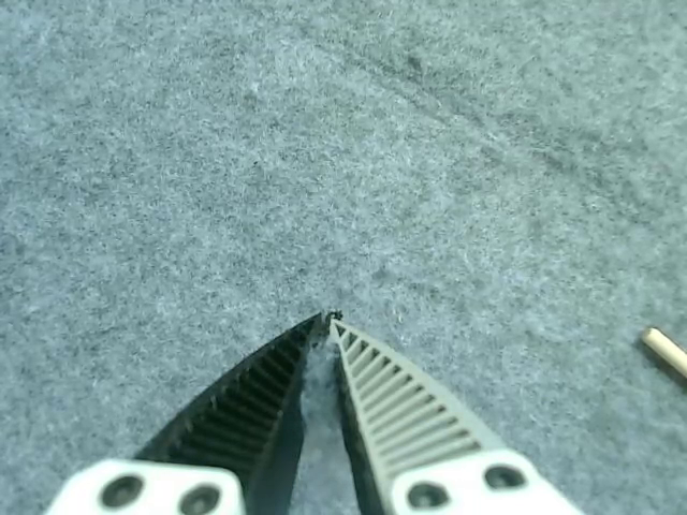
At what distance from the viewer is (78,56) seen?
0.188m

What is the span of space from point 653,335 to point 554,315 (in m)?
0.030

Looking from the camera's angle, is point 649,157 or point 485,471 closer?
point 485,471

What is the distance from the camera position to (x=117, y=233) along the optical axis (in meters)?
0.175

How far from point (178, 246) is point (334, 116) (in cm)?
7.3

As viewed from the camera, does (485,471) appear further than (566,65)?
No

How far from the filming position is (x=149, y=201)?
0.176 metres

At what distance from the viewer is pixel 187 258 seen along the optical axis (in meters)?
0.172

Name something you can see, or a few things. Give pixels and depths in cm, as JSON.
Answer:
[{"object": "carpet", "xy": [323, 141], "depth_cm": 17.7}]

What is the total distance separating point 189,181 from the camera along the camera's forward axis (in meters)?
0.176

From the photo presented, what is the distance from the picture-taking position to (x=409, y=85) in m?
0.178

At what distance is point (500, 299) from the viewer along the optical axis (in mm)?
163

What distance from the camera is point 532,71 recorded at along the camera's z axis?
0.176 m

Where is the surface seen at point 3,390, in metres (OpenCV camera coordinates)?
(-0.117, 0.046, 0.167)

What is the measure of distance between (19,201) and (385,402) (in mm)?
159

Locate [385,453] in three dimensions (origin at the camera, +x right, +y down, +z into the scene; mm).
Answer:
(8, 34, 85)

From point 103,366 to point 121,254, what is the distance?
0.128ft

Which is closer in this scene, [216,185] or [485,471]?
[485,471]
